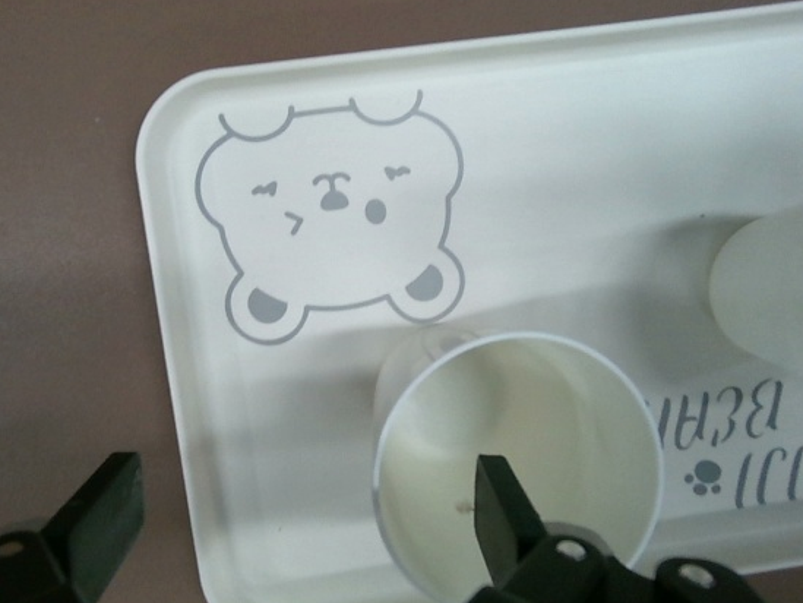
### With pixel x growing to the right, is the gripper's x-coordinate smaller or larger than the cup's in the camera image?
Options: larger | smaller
smaller

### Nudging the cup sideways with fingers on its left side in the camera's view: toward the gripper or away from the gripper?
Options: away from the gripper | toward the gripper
away from the gripper

